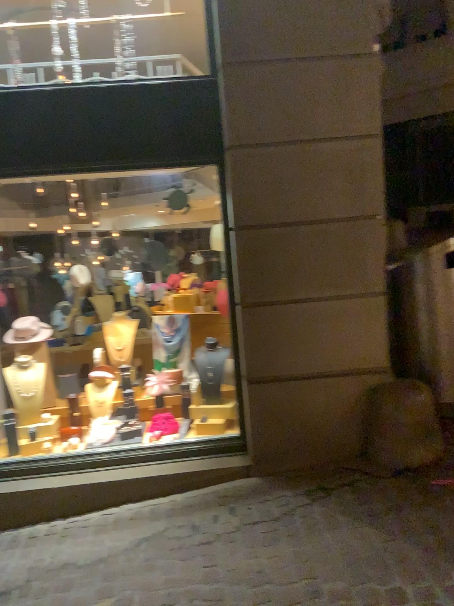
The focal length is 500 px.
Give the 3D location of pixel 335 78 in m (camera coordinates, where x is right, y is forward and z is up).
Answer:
(0.64, 2.96, 1.28)

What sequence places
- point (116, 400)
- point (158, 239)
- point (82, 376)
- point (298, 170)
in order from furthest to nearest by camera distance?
1. point (82, 376)
2. point (116, 400)
3. point (158, 239)
4. point (298, 170)

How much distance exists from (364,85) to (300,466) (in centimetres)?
235

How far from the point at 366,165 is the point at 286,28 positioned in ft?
3.01

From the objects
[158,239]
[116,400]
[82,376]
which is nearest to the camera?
[158,239]

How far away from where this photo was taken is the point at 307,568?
2.25m

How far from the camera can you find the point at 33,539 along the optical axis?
288 cm

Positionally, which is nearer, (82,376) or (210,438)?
(210,438)

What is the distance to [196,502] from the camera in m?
2.98

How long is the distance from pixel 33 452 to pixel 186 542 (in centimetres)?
130

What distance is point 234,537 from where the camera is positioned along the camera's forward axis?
2.57 m

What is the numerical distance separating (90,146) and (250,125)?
988 mm

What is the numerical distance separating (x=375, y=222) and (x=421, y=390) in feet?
3.43

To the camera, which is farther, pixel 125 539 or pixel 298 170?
pixel 298 170

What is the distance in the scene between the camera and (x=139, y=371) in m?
4.02

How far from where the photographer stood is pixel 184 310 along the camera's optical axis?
368cm

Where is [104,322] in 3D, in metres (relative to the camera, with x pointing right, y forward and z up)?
(-0.99, 4.08, -0.21)

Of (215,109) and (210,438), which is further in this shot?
(210,438)

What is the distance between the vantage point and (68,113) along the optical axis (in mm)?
3061

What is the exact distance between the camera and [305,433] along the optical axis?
10.4 ft

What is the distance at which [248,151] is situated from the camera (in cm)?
300

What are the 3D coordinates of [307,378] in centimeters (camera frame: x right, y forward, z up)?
(51, 314, -51)

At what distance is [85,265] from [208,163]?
157 centimetres
